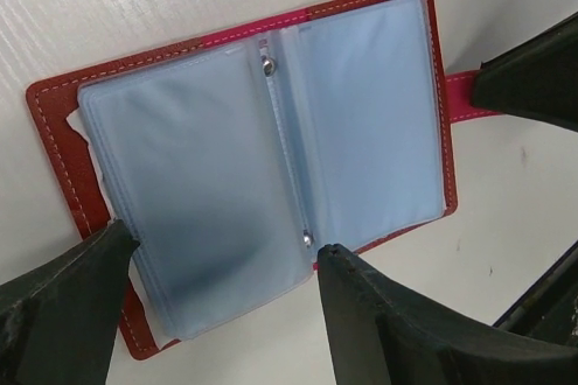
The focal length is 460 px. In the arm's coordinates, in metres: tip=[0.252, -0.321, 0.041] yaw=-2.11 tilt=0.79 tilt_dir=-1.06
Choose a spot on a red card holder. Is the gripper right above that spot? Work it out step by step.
Red card holder: at (53, 97)
Going straight down, the gripper lands at: (204, 243)
Gap right in the picture ≈ -0.046 m
Gap up in the picture ≈ 0.051 m
Picture right, in the arm's axes = (cos(yaw), sin(yaw)) = (cos(-2.11), sin(-2.11)) = (-0.513, -0.858)
Picture up, in the arm's axes = (-sin(yaw), cos(yaw)) = (0.858, -0.513)
Move = gap right × picture right + gap up × picture up = -0.046 × (-0.513, -0.858) + 0.051 × (0.858, -0.513) = (0.067, 0.013) m
Target = tip + move = (0.252, -0.321) + (0.067, 0.013) = (0.319, -0.308) m
Distance to move = √(0.067² + 0.013²) = 0.068 m
Lined up (within 0.02 m)? 0.068 ≥ 0.02, so no
